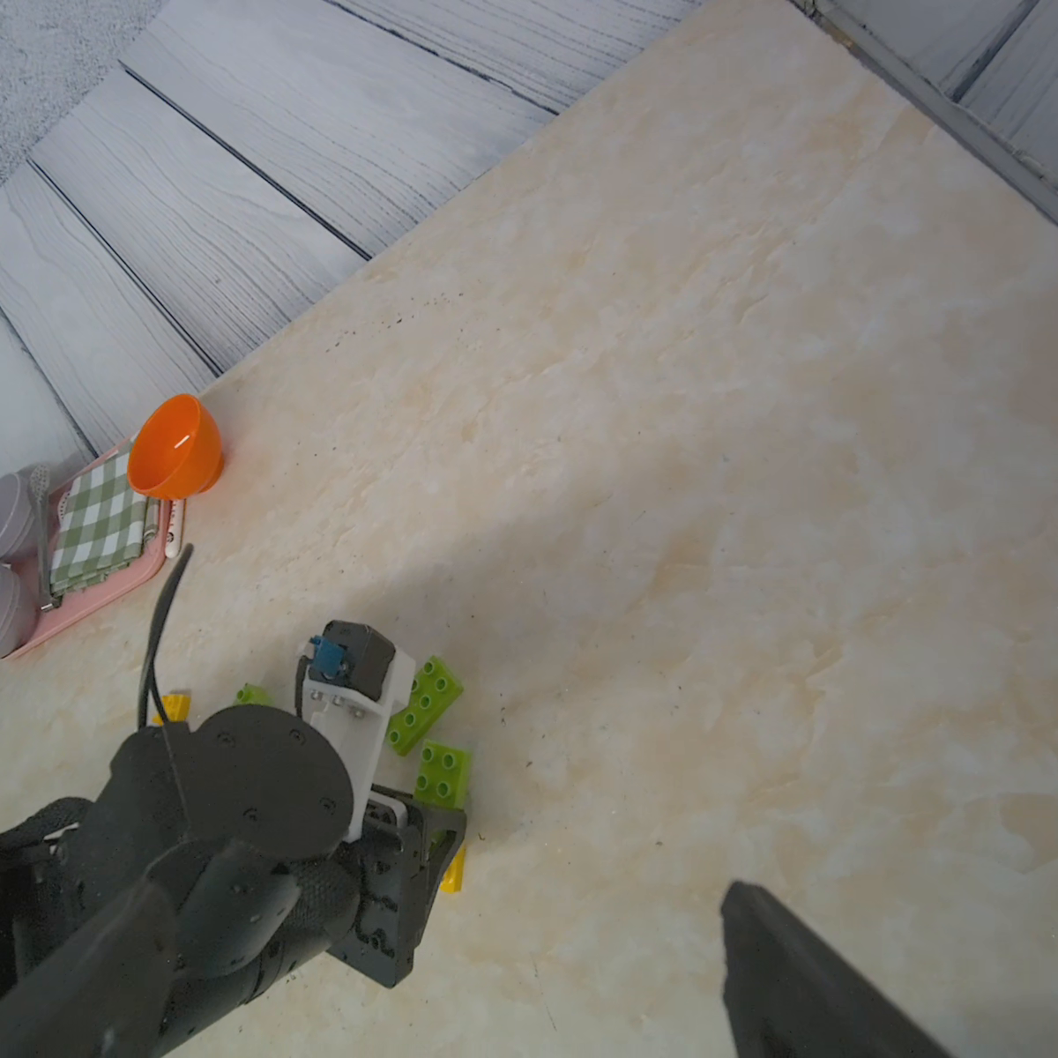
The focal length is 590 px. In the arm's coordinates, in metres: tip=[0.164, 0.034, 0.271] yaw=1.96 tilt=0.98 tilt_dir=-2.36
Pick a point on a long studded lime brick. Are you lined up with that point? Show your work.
Long studded lime brick: at (437, 689)
Going straight down, the gripper lands at: (700, 864)
Offset right in the picture ≈ -0.151 m
Offset up in the picture ≈ 0.096 m
Picture right, in the arm's axes = (cos(yaw), sin(yaw)) = (cos(1.96), sin(1.96)) = (-0.379, 0.925)
Picture up, in the arm's axes = (-sin(yaw), cos(yaw)) = (-0.925, -0.379)
Move = offset right × picture right + offset up × picture up = -0.151 × (-0.379, 0.925) + 0.096 × (-0.925, -0.379) = (-0.032, -0.176) m
New position = tip + move = (0.164, 0.034) + (-0.032, -0.176) = (0.132, -0.142) m
Distance to move = √((-0.032)² + (-0.176)²) = 0.179 m
Lined up (within 0.02 m)? 0.179 ≥ 0.02, so no
